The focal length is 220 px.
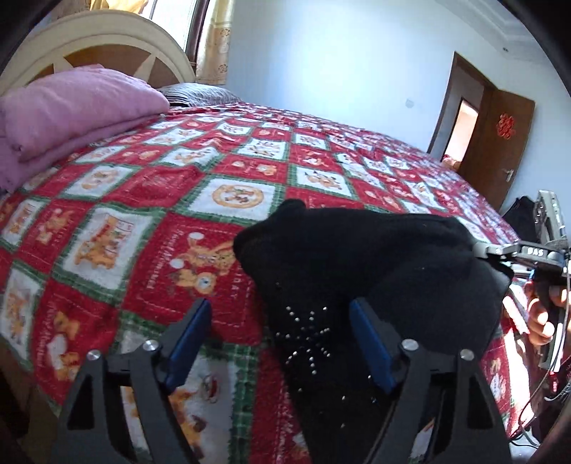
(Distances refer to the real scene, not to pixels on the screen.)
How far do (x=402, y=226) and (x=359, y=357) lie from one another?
10.8 centimetres

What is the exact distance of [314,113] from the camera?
6.496 ft

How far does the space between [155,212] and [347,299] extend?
169mm

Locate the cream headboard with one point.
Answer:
[89,46]

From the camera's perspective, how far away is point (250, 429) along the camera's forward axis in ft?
0.279

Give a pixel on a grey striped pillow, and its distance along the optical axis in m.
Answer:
(200, 95), 0.872 m

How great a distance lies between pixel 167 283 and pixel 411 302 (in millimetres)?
156

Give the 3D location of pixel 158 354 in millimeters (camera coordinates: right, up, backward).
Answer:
(-43, -40, -63)

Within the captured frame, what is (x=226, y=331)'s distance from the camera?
0.119m

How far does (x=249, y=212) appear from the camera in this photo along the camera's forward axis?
0.197m

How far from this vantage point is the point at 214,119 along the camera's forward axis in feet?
1.821

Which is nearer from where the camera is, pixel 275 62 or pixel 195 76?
pixel 195 76

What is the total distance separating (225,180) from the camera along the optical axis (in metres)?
0.240

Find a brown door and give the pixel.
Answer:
[500, 142]

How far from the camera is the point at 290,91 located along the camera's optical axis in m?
1.847

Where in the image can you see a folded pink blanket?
(71,106)

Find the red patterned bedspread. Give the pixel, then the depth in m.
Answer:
(150, 228), 0.158 m

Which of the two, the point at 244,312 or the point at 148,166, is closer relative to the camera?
the point at 244,312

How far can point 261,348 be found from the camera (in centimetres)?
11.6

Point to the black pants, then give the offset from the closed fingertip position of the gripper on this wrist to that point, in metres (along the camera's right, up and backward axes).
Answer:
(357, 257), offset (0.046, 0.027, 0.008)

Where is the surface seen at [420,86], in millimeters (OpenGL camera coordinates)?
(1578, 1737, -1557)

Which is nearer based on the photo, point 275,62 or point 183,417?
point 183,417

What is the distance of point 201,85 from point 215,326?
137.8 cm
